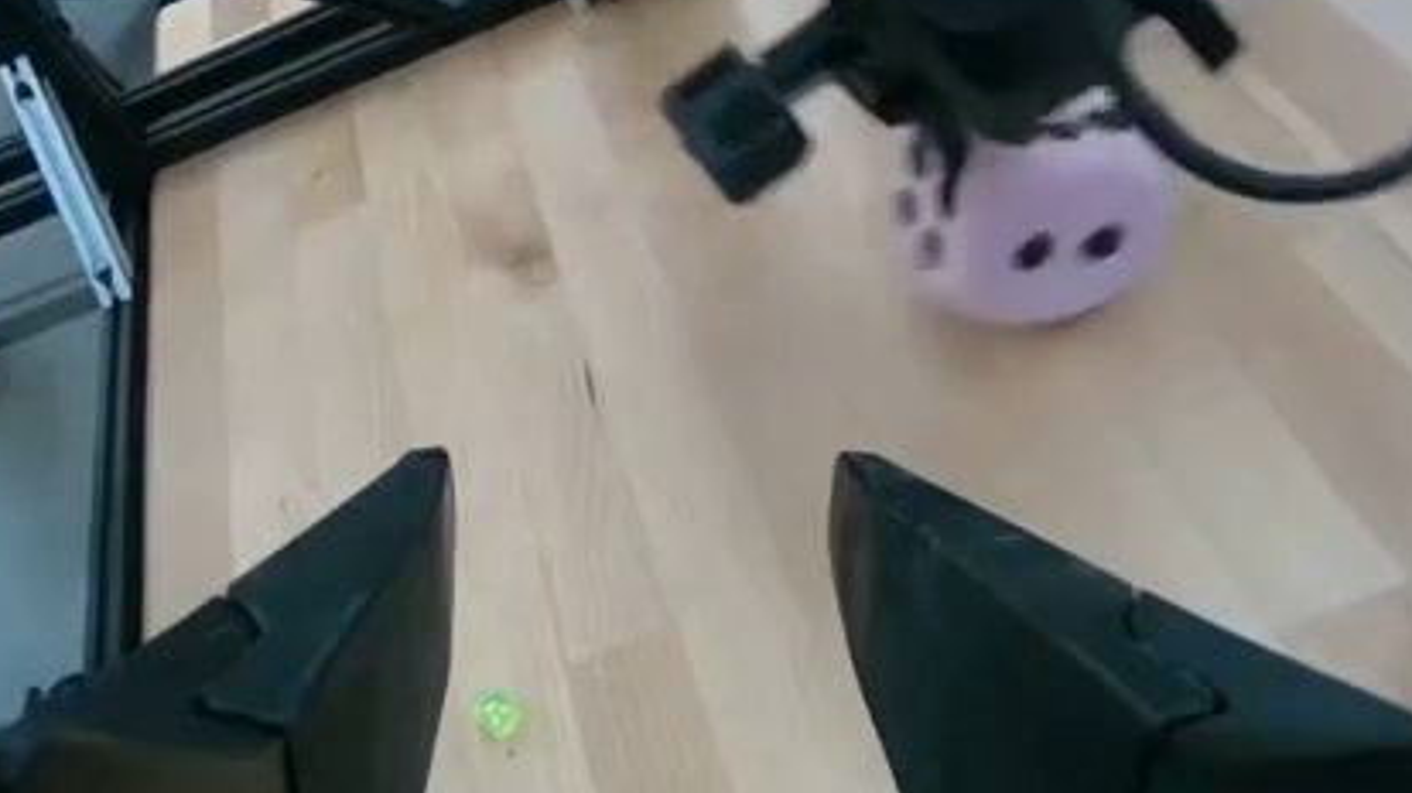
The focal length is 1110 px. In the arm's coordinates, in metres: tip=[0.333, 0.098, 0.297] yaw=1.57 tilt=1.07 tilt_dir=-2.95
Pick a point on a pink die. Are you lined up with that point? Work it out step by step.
Pink die: at (1047, 244)
Spot straight below the gripper: below the picture
Error right in the picture ≈ 0.097 m
Error up in the picture ≈ 0.231 m
Picture right, in the arm's axes = (cos(yaw), sin(yaw)) = (cos(1.57), sin(1.57)) = (0.001, 1.000)
Picture up, in the arm's axes = (-sin(yaw), cos(yaw)) = (-1.000, 0.001)
Move = error right · picture right + error up · picture up = 0.097 · (0.001, 1.000) + 0.231 · (-1.000, 0.001) = (-0.231, 0.097) m
Goal = tip + move = (0.333, 0.098) + (-0.231, 0.097) = (0.102, 0.195) m
Distance to move = √((-0.231)² + 0.097²) = 0.251 m
Lined up (within 0.02 m)? 0.251 ≥ 0.02, so no
